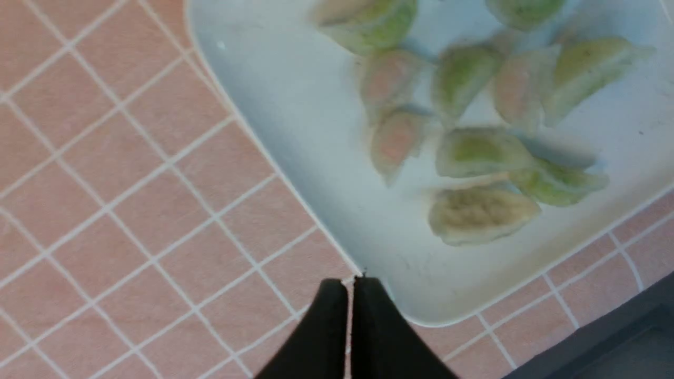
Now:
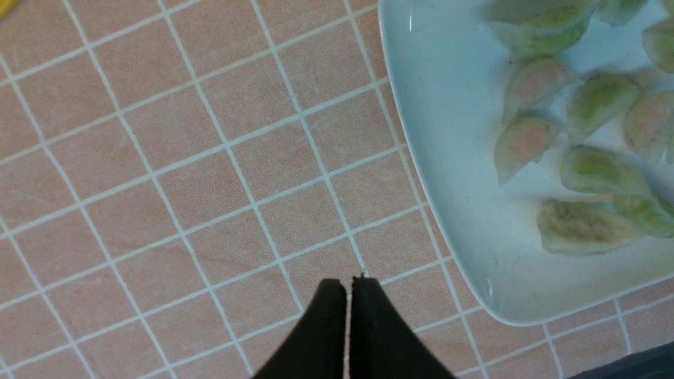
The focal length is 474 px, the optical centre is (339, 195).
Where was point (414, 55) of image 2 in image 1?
[259, 79]
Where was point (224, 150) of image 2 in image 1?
[106, 214]
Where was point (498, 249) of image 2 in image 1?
[404, 251]
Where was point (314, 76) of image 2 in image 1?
[171, 122]
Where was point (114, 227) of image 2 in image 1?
[26, 310]
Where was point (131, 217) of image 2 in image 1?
[38, 297]
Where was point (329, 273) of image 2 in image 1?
[249, 309]
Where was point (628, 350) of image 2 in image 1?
[575, 325]
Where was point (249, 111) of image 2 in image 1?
[118, 172]
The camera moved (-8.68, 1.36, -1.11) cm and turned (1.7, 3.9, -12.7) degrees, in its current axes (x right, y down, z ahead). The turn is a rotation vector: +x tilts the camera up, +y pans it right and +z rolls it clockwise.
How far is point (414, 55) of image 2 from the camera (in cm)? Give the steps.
In image 1: (259, 79)
Lens distortion: small
With the camera's turn undone = (259, 79) rotated by (-1.7, -3.9, 12.7) degrees = (253, 74)
Shift in x = 253 - 414 = -161 px
Pixels from centre = 253 - 339 = -86 px
Depth = (focal length * move right - pixels from centre * move ahead) / shift = (474 * (-8.68) - (-86) * (-1.11)) / (-161) = (-4114.32 - 95.46) / (-161) = -4209.78 / (-161) = 26.1 cm
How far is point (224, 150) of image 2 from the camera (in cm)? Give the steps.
In image 1: (106, 214)
Lens distortion: small
With the camera's turn undone = (106, 214) rotated by (-1.7, -3.9, 12.7) degrees = (65, 172)
Shift in x = 65 - 224 = -159 px
Pixels from centre = 65 - 339 = -274 px
Depth = (focal length * move right - pixels from centre * move ahead) / shift = (474 * (-8.68) - (-274) * (-1.11)) / (-159) = (-4114.32 - 304.14) / (-159) = -4418.46 / (-159) = 27.8 cm
